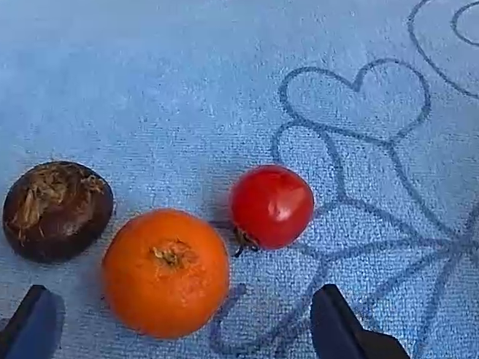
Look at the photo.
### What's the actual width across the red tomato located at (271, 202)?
27 millimeters

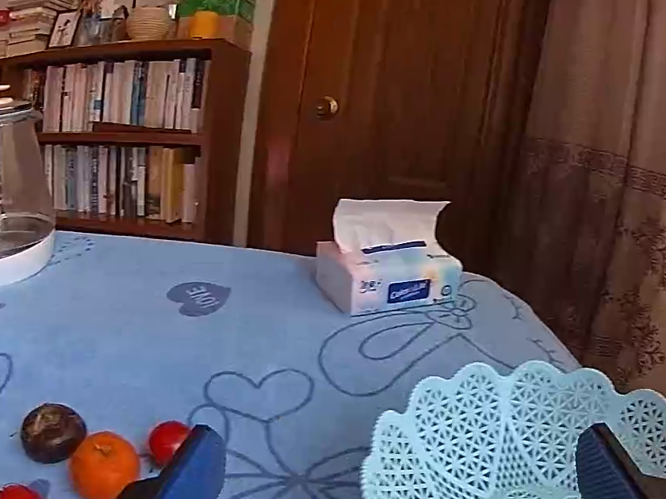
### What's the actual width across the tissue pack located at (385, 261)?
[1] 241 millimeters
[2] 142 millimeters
[2] 142 millimeters

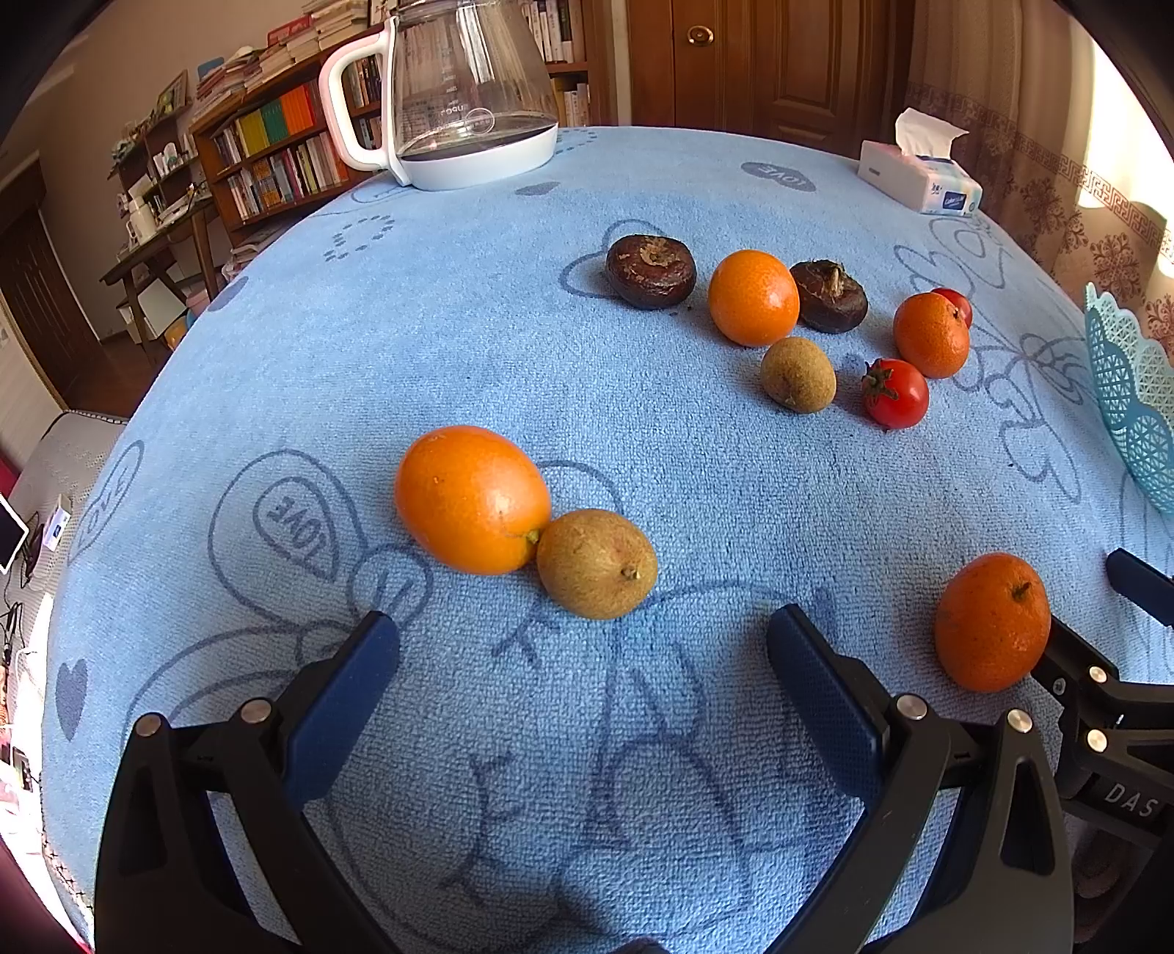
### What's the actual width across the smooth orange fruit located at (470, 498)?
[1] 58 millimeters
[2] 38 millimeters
[2] 38 millimeters

